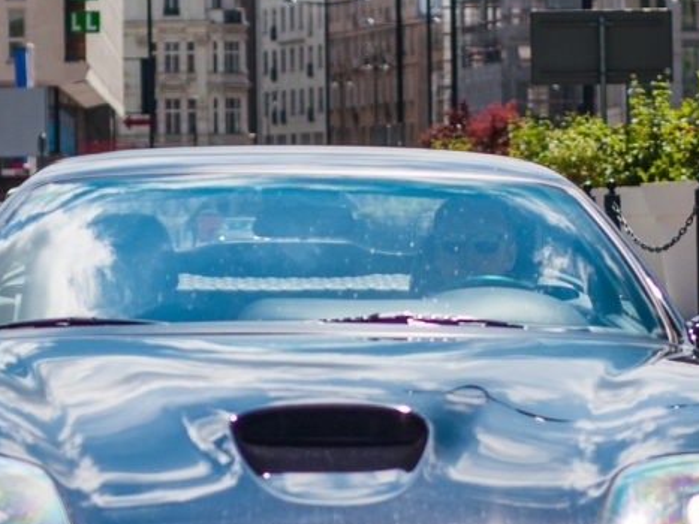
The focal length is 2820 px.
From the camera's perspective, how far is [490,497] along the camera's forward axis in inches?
196

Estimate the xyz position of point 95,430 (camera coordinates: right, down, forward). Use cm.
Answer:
(-47, 31, 519)

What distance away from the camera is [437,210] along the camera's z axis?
6545 millimetres

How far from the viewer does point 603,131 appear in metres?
31.0

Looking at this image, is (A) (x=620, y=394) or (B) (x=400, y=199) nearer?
(A) (x=620, y=394)

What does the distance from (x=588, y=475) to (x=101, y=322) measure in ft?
4.64

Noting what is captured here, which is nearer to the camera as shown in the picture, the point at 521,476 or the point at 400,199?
the point at 521,476

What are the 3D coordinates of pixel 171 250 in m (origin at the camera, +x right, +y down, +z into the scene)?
(-0.40, -0.03, 6.34)

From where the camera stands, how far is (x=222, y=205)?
648 centimetres

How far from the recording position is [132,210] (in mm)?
6504

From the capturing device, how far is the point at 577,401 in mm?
5370

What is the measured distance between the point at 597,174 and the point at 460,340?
24.2 m

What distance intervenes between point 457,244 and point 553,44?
69.7ft

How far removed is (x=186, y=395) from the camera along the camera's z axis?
17.4 feet

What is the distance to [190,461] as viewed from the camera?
199 inches

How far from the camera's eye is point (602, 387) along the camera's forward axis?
549 cm

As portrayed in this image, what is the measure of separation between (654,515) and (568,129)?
28.2 m

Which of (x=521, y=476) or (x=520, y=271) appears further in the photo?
(x=520, y=271)

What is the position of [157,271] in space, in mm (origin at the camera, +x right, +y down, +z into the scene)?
(-426, 22, 6269)

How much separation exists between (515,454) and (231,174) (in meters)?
1.78

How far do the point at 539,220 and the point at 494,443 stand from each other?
1.51 metres
